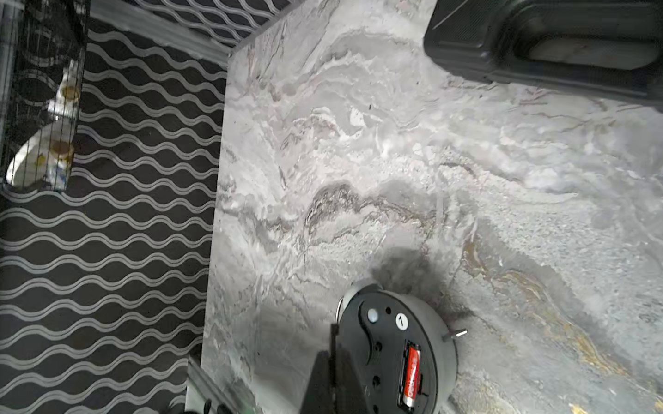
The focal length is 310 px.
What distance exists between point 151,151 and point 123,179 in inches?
3.35

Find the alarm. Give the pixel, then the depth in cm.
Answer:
(382,333), 30.0 cm

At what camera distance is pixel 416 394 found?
10.65 inches

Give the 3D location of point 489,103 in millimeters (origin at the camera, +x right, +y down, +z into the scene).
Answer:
(150, -92, 286)

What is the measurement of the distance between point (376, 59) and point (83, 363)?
791 millimetres

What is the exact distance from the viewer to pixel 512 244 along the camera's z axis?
0.872ft

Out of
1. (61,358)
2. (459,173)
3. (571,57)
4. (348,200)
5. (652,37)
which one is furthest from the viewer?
(61,358)

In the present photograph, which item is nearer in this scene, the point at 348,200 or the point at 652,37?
the point at 652,37

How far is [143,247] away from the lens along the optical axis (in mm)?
725

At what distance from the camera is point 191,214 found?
790 millimetres

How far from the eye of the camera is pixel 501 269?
27.1 cm

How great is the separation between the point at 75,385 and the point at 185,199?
1.340 ft

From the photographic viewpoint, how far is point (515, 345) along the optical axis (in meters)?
0.260

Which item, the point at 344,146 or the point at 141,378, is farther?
the point at 141,378

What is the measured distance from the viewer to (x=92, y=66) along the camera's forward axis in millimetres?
652

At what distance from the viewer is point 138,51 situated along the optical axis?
27.79 inches

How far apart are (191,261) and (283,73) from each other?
501mm

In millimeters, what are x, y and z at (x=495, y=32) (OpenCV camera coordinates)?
(122, -122, 223)
